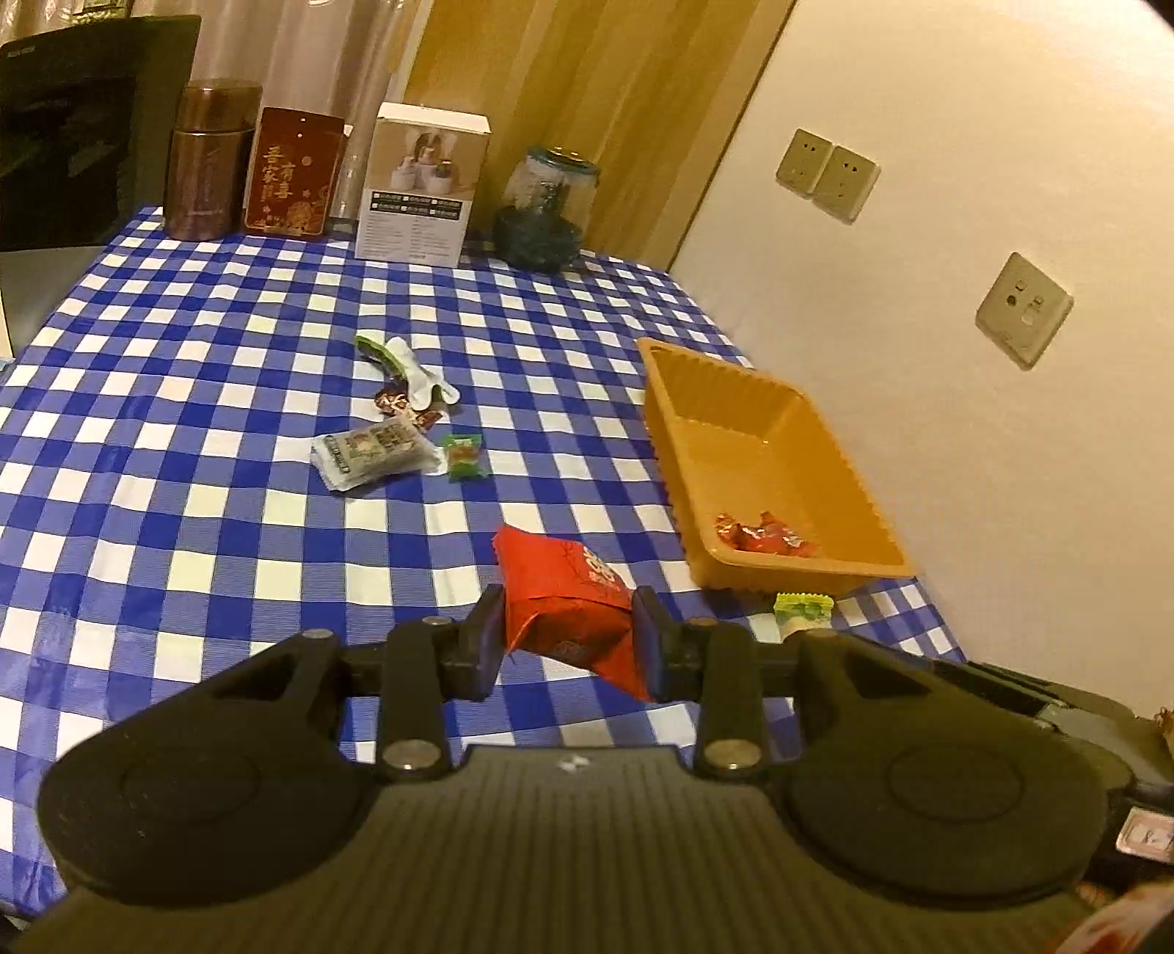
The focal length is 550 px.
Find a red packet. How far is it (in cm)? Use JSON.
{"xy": [569, 607], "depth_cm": 13.8}
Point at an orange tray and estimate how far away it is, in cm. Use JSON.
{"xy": [743, 445], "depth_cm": 55.9}
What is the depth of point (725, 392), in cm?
54.9
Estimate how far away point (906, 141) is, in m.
0.475
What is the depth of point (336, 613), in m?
0.279
